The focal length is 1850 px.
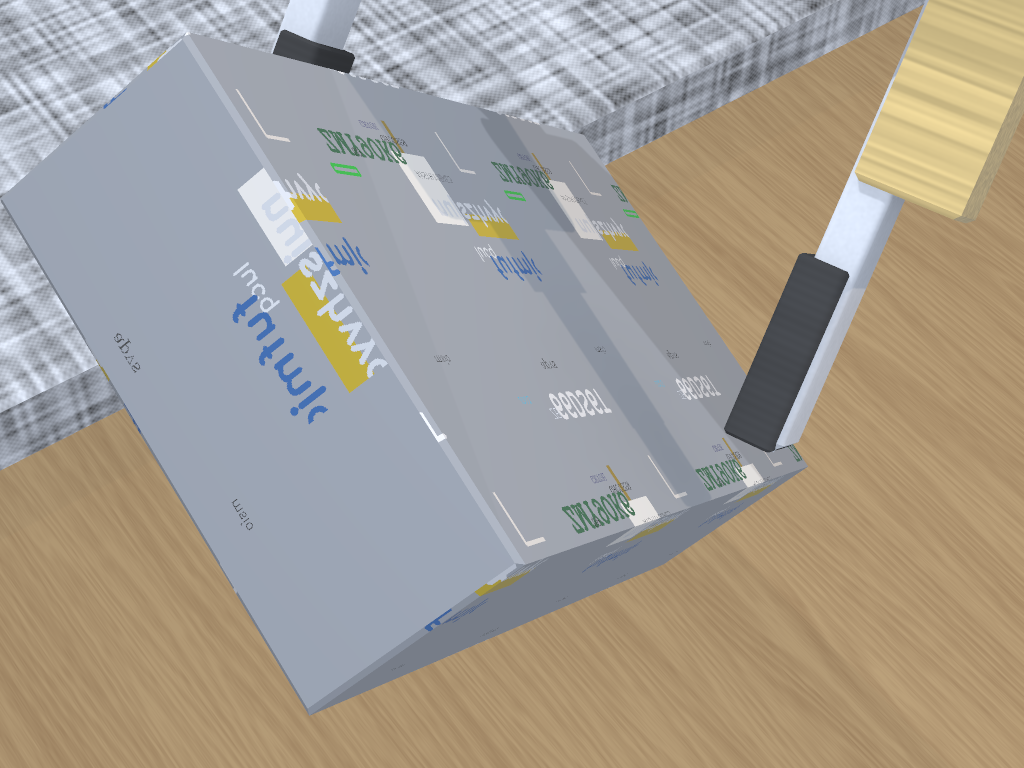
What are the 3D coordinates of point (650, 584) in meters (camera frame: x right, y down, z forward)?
(0.095, 0.137, 1.266)

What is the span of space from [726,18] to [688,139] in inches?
34.50

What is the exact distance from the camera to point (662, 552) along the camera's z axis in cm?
35.3

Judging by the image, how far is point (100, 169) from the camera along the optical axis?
0.822 feet

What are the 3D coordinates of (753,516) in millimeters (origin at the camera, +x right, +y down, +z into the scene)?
(170, 93, 1305)

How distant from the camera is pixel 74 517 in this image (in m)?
1.293

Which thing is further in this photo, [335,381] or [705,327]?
[705,327]

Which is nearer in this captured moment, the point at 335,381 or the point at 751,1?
the point at 335,381

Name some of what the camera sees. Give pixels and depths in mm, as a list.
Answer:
- box (387, 354): 236 mm

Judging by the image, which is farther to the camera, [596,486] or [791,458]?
[791,458]

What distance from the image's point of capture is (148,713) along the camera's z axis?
1194 mm

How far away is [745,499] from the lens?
1.165ft

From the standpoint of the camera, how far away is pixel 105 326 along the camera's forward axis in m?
0.251

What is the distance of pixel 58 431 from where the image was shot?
58.3 centimetres

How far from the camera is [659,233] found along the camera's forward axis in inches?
58.44

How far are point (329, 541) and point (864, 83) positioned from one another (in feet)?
4.707

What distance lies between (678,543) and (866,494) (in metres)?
0.989

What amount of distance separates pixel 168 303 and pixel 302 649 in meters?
0.049
